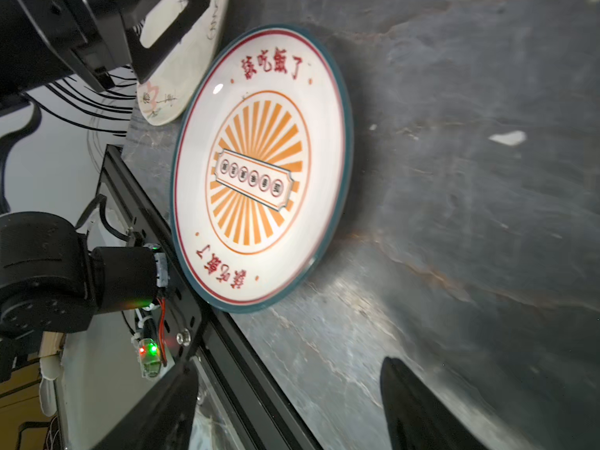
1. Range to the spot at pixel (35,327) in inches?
7.8
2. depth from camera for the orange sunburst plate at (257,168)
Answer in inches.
8.4
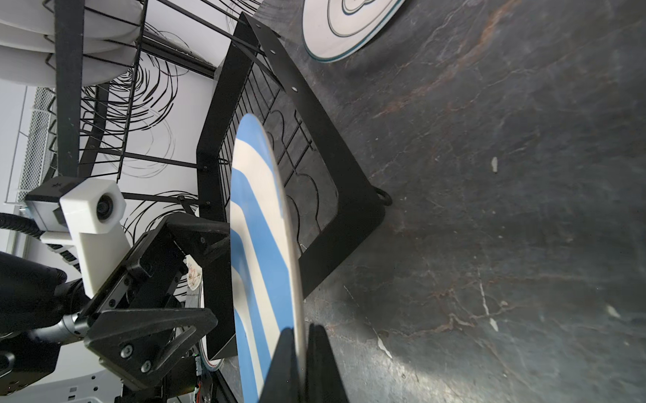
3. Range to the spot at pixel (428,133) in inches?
7.9
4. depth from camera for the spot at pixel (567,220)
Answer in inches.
5.5
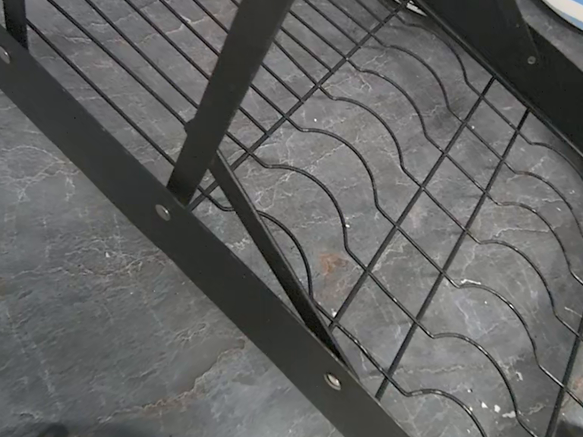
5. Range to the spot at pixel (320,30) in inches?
13.8
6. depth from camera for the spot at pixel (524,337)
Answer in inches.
12.6
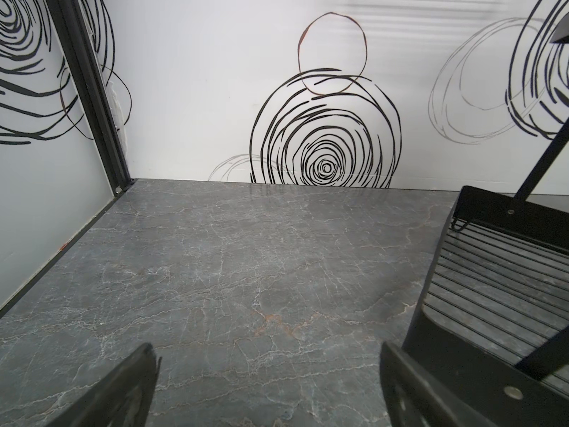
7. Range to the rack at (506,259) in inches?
13.0
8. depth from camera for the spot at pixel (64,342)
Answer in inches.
7.9
